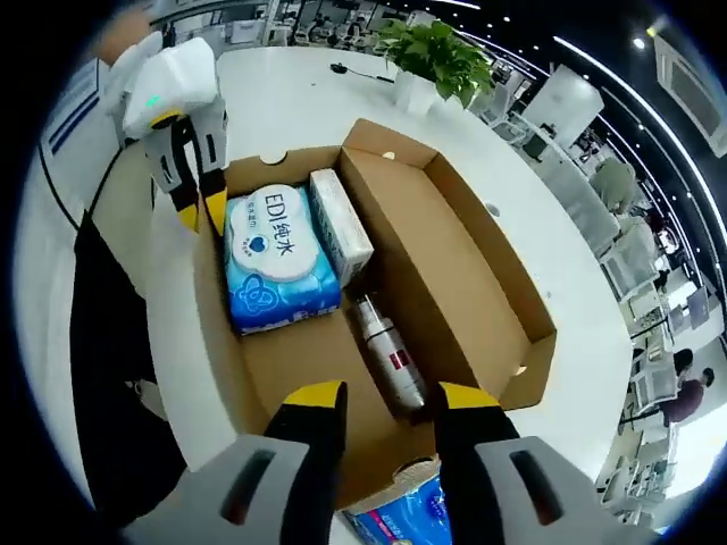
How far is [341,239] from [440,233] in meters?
0.106

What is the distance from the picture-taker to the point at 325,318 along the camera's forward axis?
235mm

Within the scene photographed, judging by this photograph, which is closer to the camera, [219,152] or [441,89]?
[219,152]

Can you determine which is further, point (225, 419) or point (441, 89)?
point (441, 89)

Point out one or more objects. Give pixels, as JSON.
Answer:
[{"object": "potted plant", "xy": [437, 55]}]

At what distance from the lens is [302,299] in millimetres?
190

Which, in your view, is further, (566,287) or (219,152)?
(566,287)

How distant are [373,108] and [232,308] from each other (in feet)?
2.084

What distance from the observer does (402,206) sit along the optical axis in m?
0.230

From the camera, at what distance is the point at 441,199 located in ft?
1.013

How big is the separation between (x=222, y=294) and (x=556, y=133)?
18.809ft

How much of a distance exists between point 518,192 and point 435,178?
0.440 m

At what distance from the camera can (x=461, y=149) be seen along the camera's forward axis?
591 mm

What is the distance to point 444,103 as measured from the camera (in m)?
0.857

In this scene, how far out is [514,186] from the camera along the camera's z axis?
1.976ft

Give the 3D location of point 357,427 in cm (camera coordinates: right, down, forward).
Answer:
(-2.2, 14.0, 19.2)

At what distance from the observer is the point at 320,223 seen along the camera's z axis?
24.2cm

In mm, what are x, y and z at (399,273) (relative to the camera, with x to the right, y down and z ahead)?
(15, -4, 203)
